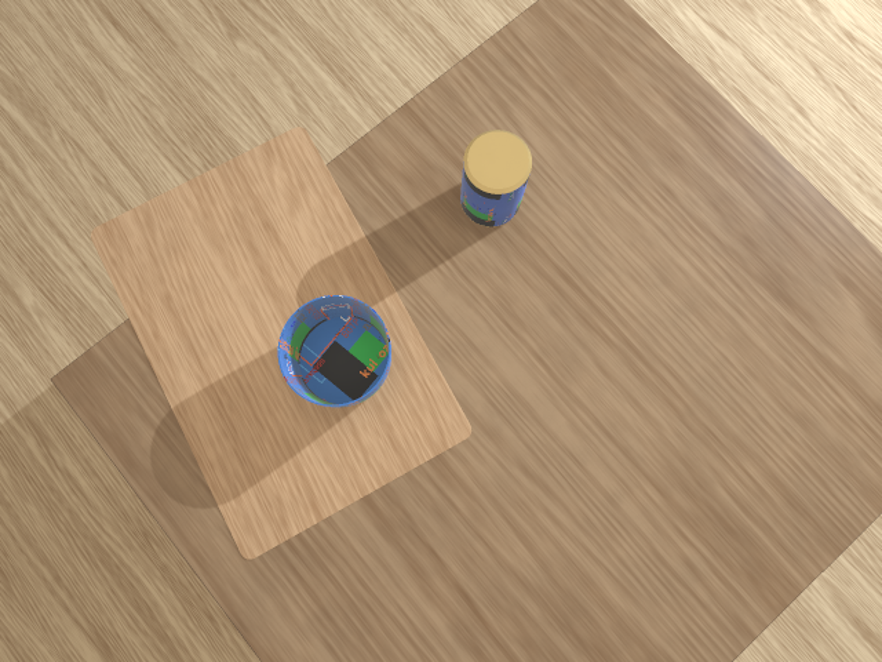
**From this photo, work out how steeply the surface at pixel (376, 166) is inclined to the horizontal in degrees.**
Around 0°

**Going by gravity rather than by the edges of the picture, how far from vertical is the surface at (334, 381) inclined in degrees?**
Around 90°

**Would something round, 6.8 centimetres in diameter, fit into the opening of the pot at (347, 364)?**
Yes

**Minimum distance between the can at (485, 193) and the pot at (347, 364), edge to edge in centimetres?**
Around 16.9 centimetres

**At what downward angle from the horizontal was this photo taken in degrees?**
Around 79°

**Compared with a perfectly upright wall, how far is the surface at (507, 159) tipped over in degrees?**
Around 90°

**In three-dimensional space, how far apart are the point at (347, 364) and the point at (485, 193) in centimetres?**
Around 25.1 centimetres

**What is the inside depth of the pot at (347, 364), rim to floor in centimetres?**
Around 7.4 centimetres

